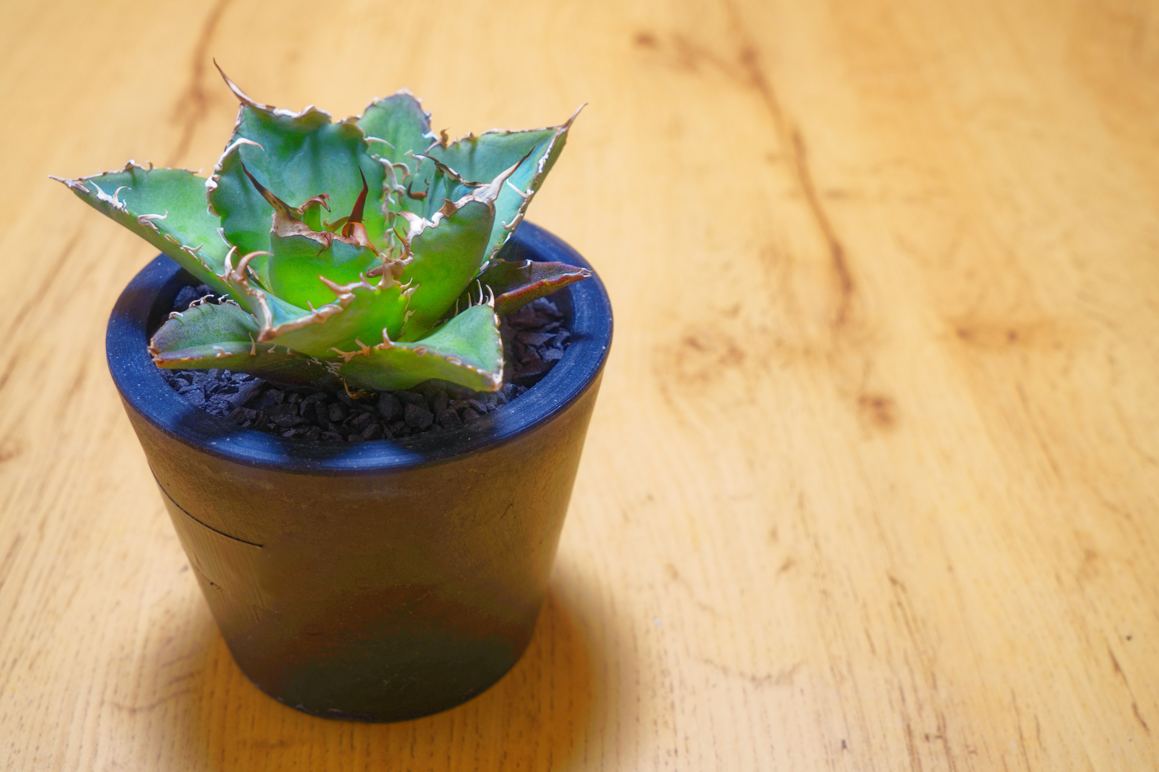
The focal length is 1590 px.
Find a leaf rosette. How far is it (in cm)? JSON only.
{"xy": [342, 244], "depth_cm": 31.7}
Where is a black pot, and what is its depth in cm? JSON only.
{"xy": [371, 522], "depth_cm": 32.5}
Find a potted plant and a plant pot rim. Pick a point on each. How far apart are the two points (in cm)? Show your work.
Potted plant: pixel (354, 333), depth ≈ 31.5 cm
Plant pot rim: pixel (370, 451), depth ≈ 31.6 cm
Gap across the image ≈ 2.4 cm
Depth gap = 31.6 - 31.5 = 0.1 cm
Straight-line distance = √(gap across the image² + depth gap²) = √(2.4² + 0.1²) = 2.4 cm
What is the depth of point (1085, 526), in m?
0.45
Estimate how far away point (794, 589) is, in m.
0.42
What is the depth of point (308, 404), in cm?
33.6
